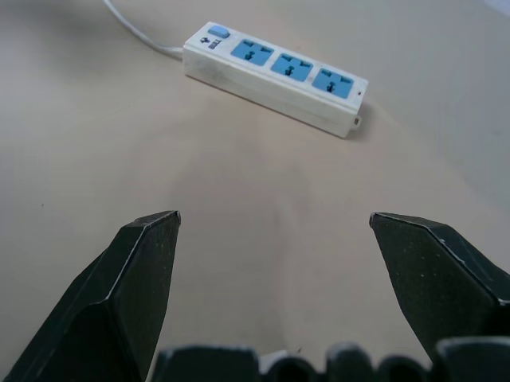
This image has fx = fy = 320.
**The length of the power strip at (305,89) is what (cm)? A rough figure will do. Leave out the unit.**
17

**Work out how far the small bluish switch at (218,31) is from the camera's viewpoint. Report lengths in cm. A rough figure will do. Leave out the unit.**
31

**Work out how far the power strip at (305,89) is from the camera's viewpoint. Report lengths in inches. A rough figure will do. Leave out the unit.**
11

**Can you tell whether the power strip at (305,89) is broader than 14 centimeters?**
No.

